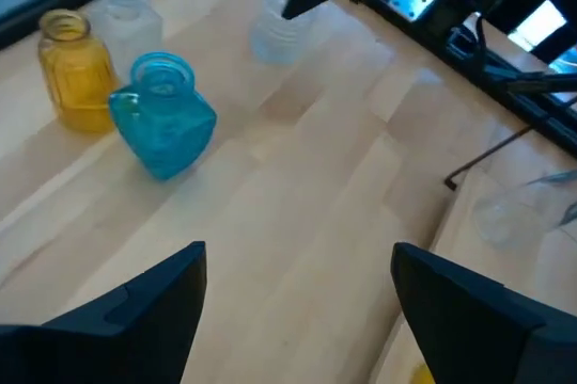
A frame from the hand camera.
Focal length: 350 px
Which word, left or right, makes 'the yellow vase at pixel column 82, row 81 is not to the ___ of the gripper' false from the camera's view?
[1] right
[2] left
[2] left
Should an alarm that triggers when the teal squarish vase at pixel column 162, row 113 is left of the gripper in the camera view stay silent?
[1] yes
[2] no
[2] no
